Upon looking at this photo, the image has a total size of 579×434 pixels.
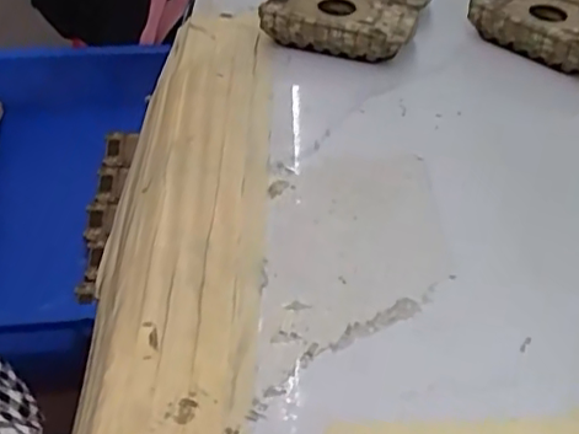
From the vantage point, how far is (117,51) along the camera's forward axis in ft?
2.601

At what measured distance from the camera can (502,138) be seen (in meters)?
0.396

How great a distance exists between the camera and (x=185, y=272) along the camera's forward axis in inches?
12.39

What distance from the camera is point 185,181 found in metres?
0.360

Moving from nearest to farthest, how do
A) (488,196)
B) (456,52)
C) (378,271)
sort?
(378,271), (488,196), (456,52)

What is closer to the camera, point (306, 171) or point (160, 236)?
point (160, 236)

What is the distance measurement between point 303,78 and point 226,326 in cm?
20.0

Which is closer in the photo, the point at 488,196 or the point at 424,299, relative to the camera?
the point at 424,299

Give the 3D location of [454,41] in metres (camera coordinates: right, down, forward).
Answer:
(0.110, -0.117, 0.468)

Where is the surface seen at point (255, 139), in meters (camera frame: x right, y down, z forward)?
(-0.019, -0.043, 0.387)

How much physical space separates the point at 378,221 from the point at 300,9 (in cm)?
17.5

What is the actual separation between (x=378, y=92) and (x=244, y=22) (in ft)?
0.385

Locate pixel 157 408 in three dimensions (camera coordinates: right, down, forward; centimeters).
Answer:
(-5.1, 7.4, 26.7)

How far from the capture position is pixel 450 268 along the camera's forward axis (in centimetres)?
31.9

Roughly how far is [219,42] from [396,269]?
22.0 centimetres

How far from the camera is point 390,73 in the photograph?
0.439 metres

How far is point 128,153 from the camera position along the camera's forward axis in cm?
71.9

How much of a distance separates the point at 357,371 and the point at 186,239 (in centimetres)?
10.3

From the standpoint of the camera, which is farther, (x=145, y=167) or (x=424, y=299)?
(x=145, y=167)

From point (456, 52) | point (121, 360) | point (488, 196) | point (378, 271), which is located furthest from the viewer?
point (456, 52)

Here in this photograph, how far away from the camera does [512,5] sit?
45.8 centimetres

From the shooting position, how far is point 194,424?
263mm

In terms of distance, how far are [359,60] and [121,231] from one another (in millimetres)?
199
